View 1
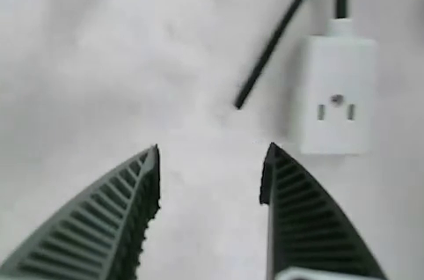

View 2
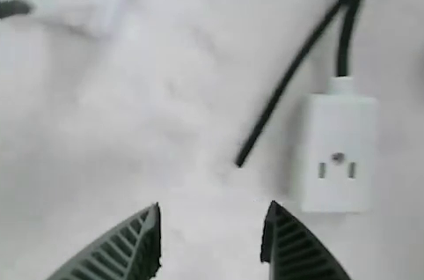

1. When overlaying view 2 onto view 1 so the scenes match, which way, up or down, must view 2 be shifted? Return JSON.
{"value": "up"}
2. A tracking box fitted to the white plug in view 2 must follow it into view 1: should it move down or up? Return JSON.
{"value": "up"}
